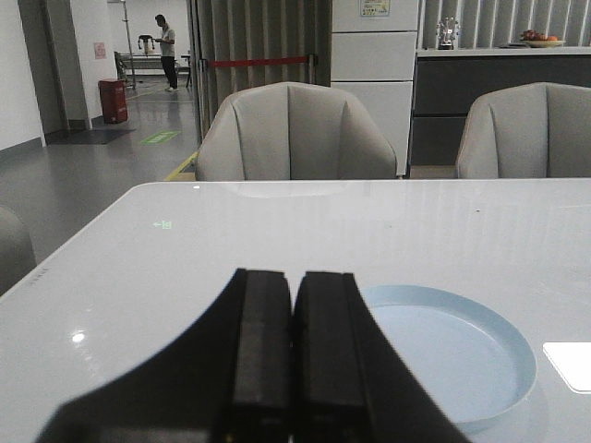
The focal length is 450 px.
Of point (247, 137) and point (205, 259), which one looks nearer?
point (205, 259)

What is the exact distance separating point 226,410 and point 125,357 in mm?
395

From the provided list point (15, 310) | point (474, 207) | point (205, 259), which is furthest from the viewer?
point (474, 207)

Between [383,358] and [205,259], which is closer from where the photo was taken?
[383,358]

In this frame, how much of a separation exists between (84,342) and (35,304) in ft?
0.373

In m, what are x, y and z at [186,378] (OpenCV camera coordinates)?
(-0.017, 0.028, 0.071)

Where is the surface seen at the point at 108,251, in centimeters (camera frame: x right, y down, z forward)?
(-26.1, 7.0, 63.2)

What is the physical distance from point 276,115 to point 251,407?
1126 mm

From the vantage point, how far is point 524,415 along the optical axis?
13.42 inches

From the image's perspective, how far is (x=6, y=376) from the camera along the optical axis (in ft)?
1.306

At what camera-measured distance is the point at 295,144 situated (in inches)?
46.42

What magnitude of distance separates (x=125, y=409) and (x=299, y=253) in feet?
1.797

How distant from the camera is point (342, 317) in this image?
94 millimetres

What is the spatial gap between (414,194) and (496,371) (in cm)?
47.2

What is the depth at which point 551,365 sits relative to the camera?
391 mm

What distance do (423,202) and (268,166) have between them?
1.590 ft

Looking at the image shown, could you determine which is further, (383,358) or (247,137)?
(247,137)

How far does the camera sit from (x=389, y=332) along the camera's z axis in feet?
1.446

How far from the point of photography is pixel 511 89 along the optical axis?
1080mm

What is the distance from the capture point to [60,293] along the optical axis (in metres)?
0.528

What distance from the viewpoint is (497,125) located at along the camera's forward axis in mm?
1047

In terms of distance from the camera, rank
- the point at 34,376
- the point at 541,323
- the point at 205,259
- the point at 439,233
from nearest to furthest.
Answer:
the point at 34,376 → the point at 541,323 → the point at 205,259 → the point at 439,233

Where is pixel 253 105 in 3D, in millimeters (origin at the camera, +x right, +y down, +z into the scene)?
(-108, -241, 1147)
